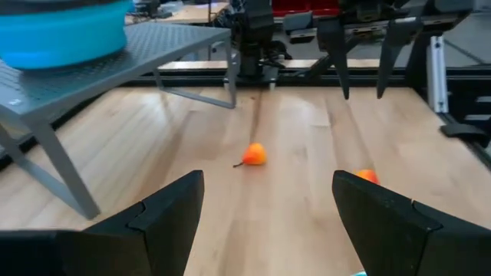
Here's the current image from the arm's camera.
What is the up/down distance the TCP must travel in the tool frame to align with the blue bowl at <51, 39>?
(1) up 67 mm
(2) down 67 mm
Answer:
(1) up 67 mm
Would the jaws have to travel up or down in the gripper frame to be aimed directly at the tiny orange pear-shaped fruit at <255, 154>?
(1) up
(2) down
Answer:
(2) down
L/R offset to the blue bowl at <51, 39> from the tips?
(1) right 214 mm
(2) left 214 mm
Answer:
(2) left 214 mm
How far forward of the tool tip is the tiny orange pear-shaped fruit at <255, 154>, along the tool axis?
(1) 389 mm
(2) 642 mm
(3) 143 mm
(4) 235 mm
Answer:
(4) 235 mm
